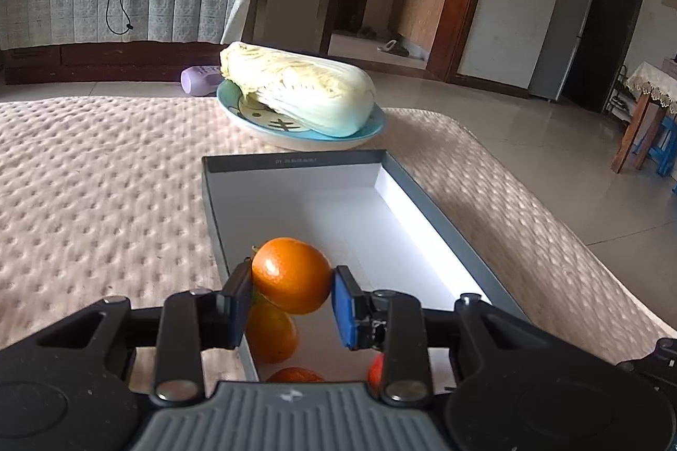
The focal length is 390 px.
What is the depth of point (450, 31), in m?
2.391
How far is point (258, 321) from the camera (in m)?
0.201
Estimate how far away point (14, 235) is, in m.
0.249
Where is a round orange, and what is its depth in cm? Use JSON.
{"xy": [292, 274], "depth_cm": 13.5}
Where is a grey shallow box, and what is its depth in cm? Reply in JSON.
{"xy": [353, 203], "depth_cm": 35.1}
